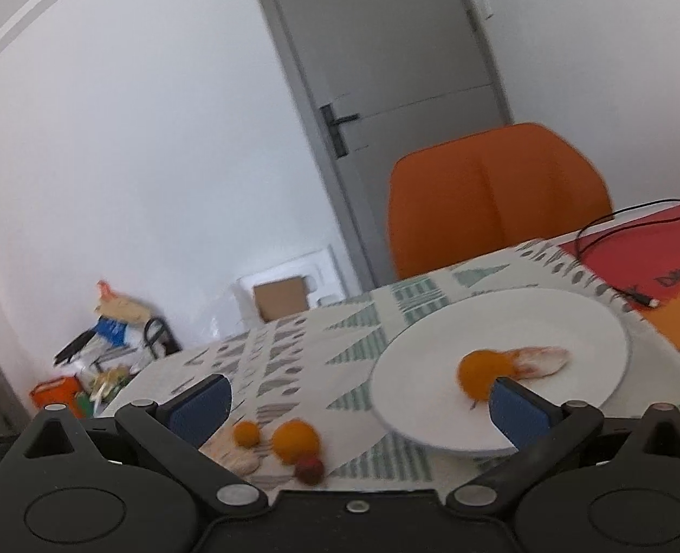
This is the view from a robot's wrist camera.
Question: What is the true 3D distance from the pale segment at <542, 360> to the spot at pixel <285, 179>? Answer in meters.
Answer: 1.548 m

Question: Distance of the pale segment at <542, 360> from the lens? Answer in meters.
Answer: 0.278 m

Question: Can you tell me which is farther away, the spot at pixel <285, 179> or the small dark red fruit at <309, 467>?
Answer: the spot at pixel <285, 179>

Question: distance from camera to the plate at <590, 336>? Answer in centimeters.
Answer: 27.3 cm

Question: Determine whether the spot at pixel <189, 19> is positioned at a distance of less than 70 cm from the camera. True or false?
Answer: false

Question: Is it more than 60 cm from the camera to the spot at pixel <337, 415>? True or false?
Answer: false

